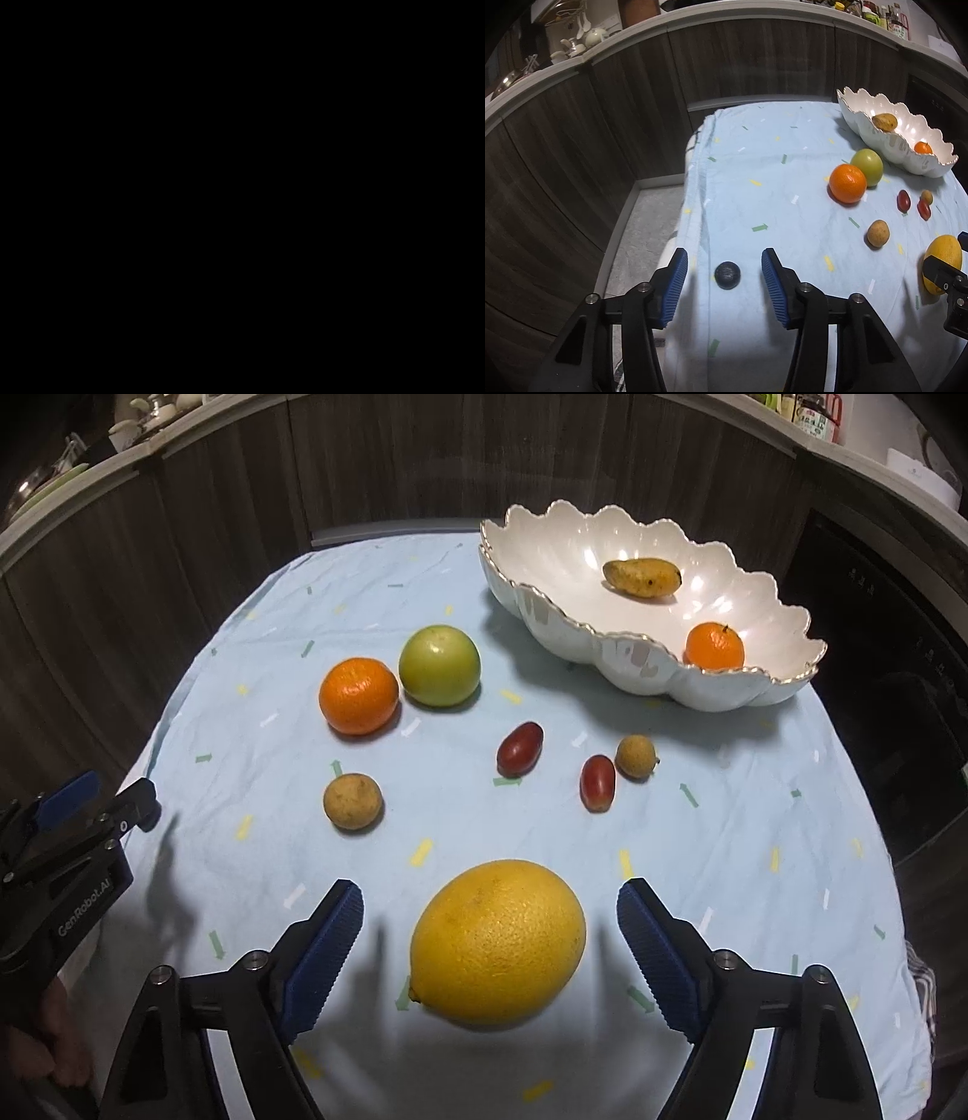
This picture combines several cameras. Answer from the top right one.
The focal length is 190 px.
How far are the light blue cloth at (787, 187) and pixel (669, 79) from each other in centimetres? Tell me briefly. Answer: ~61.8 cm
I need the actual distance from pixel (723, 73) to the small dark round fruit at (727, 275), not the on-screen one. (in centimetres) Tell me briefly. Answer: Somewhere around 65.0 cm.
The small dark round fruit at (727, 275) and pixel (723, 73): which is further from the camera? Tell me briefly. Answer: My answer is pixel (723, 73).
